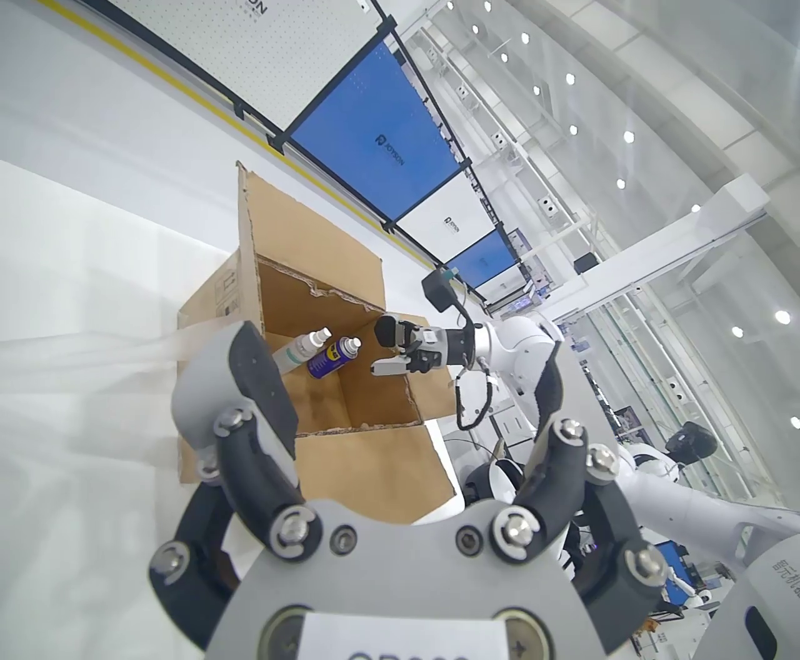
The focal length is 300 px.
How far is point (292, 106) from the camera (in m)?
1.986
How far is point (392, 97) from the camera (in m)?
2.147
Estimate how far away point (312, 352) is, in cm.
45.2
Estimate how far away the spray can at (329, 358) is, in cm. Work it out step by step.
Physical size ≈ 11.3 cm
Edge pixels: (309, 371), (360, 341)
Size in the image = √((360 − 309)² + (371 − 341)²) = 59 px
Depth = focal length × physical size ÷ size in the image = 300 × 11.3 ÷ 59 = 57.5 cm
